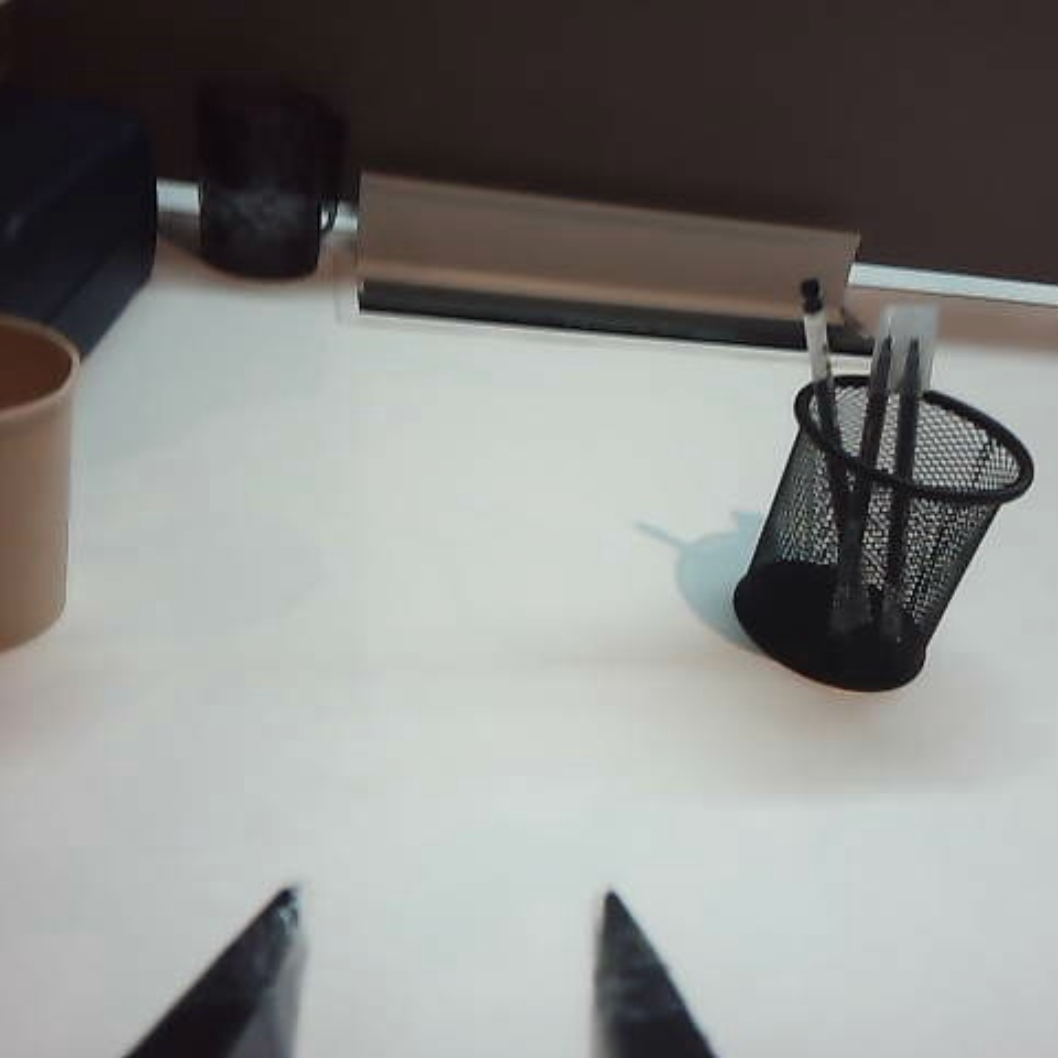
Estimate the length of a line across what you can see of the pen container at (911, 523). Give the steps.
Actual size: about 12.5 cm
Edge pixels: (836, 684), (928, 393)
Apparent size = sqrt((928 - 836)^2 + (684 - 393)^2) = 305 px
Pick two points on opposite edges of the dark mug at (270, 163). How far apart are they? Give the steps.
Actual size: about 11.9 cm
Edge pixels: (270, 82), (270, 276)
Apparent size = 276 - 82 = 194 px
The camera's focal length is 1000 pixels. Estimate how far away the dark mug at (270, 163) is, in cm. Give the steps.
Depth = focal length * actual size / apparent size = 1000 * 11.9 / 194 = 61.3 cm
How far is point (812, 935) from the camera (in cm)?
30.5
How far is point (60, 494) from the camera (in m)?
0.33
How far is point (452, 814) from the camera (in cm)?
32.0
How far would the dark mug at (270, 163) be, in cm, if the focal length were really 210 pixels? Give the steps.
Depth = focal length * actual size / apparent size = 210 * 11.9 / 194 = 12.9 cm
